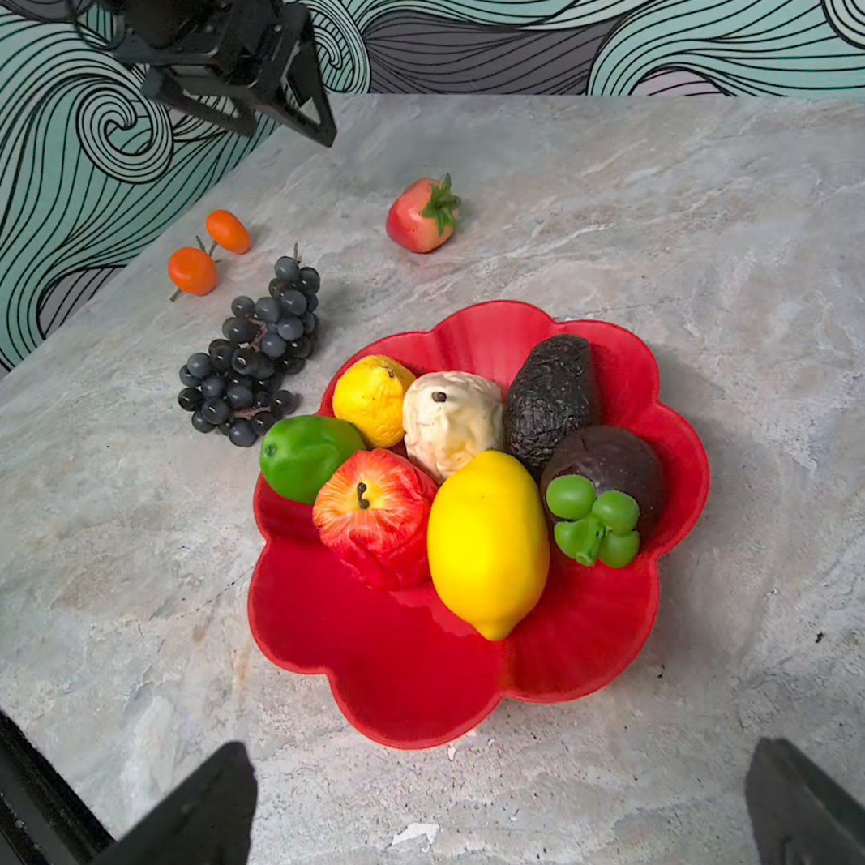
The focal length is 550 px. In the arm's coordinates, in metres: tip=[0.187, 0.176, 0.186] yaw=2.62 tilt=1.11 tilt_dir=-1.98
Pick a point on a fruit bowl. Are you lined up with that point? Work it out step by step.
Fruit bowl: pixel (414, 677)
Going straight down, the gripper lands at: (586, 846)
Gap right in the image ≈ -0.076 m
Gap up in the image ≈ 0.065 m
Image right, in the arm's axes = (cos(yaw), sin(yaw)) = (cos(2.62), sin(2.62)) = (-0.867, 0.498)
Image up, in the arm's axes = (-sin(yaw), cos(yaw)) = (-0.498, -0.867)
Move = gap right × image right + gap up × image up = -0.076 × (-0.867, 0.498) + 0.065 × (-0.498, -0.867) = (0.034, -0.094) m
Target = tip + move = (0.187, 0.176) + (0.034, -0.094) = (0.221, 0.082) m
Length of the move = √(0.034² + (-0.094)²) = 0.100 m
Lined up (within 0.02 m)? 0.100 ≥ 0.02, so no
